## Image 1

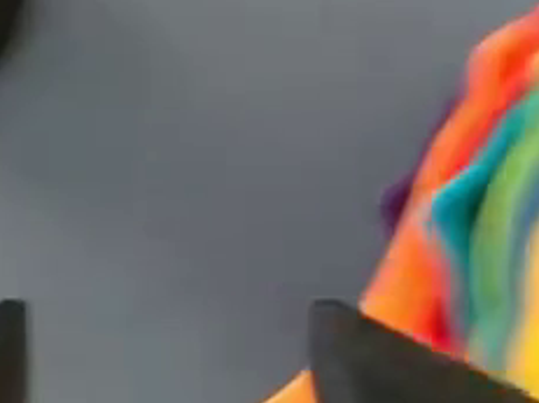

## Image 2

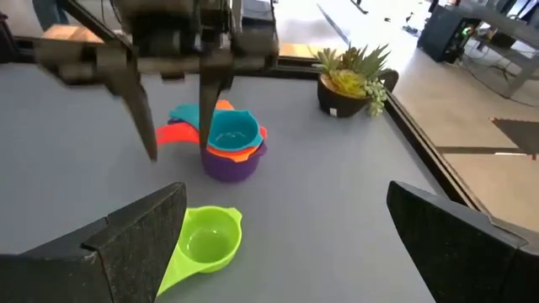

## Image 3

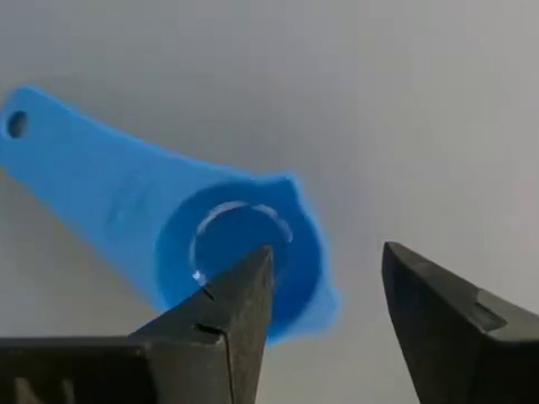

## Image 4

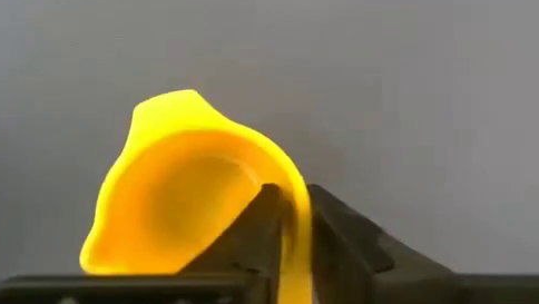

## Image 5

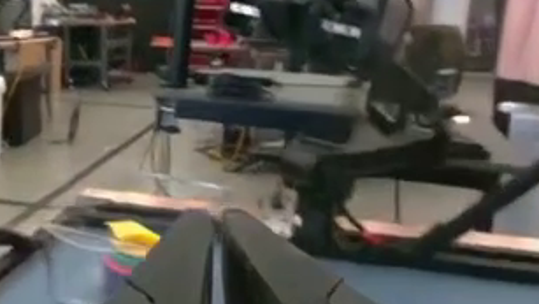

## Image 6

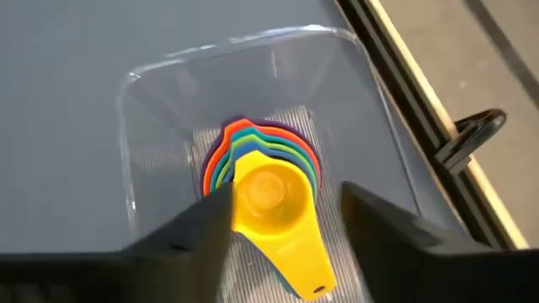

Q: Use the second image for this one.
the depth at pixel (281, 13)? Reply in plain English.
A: Roughly 3319 millimeters.
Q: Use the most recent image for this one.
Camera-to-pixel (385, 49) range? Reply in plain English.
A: The depth is 302 millimeters.
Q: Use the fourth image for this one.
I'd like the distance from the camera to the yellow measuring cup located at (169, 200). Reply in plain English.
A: Its depth is about 104 millimeters.
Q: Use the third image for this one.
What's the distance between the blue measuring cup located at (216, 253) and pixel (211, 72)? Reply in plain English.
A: 74 millimeters
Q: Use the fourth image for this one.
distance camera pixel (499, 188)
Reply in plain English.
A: Roughly 124 millimeters from the viewpoint.
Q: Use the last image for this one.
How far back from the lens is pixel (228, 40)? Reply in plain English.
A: I'd say 296 millimeters.
